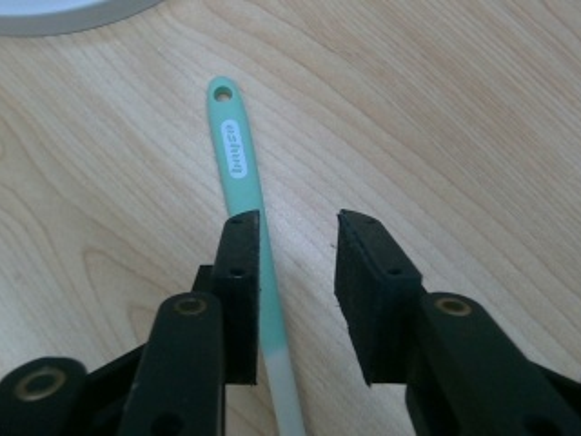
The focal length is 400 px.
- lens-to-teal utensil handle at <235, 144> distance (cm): 15.1
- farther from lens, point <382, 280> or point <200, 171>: point <200, 171>
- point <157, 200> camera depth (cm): 15.0
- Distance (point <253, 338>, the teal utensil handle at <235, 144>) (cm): 9.1
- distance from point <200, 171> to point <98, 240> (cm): 4.7
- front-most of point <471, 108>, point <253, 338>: point <253, 338>
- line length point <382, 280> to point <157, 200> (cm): 10.4
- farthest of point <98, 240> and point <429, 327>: point <98, 240>
